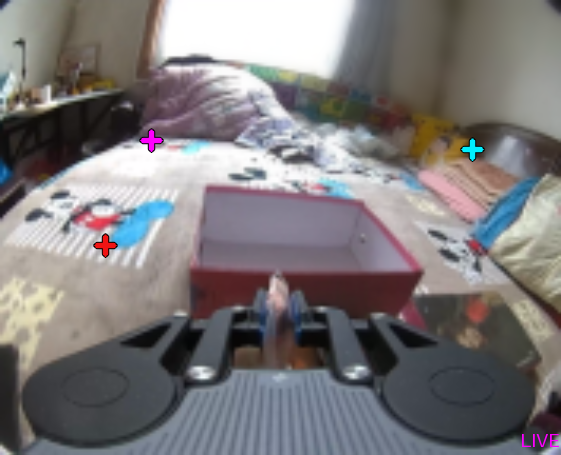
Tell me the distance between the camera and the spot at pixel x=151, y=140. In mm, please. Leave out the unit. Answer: 1000
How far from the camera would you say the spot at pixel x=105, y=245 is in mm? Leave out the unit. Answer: 383
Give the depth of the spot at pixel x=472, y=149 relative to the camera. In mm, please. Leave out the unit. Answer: 1237
